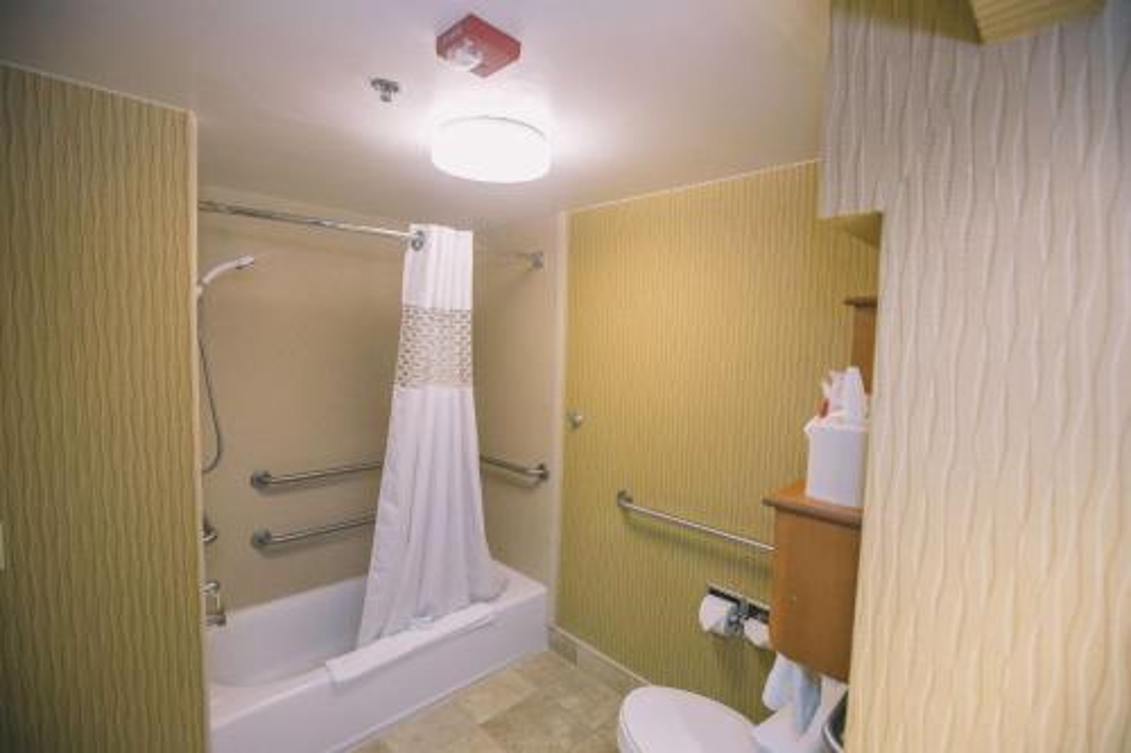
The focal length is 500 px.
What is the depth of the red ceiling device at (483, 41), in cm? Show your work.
Edge pixels: (444, 29), (510, 66)
Real size: about 14.8 cm
Size in the image = sqrt((510 - 444)^2 + (66 - 29)^2) = 76 px
Depth = focal length * real size / size in the image = 500 * 14.8 / 76 = 97.4 cm
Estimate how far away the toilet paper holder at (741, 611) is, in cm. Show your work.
Edge pixels: (705, 592), (769, 618)
Real size: about 24.6 cm
Size in the image = sqrt((769 - 705)^2 + (618 - 592)^2) = 69 px
Depth = focal length * real size / size in the image = 500 * 24.6 / 69 = 178.3 cm
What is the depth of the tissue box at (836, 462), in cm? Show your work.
Edge pixels: (836, 419), (836, 505)
Real size: about 18.2 cm
Size in the image = 505 - 419 = 86 px
Depth = focal length * real size / size in the image = 500 * 18.2 / 86 = 105.8 cm
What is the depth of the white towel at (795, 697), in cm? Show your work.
Edge pixels: (766, 677), (819, 706)
Real size: about 14.5 cm
Size in the image = sqrt((819 - 766)^2 + (706 - 677)^2) = 60 px
Depth = focal length * real size / size in the image = 500 * 14.5 / 60 = 120.8 cm
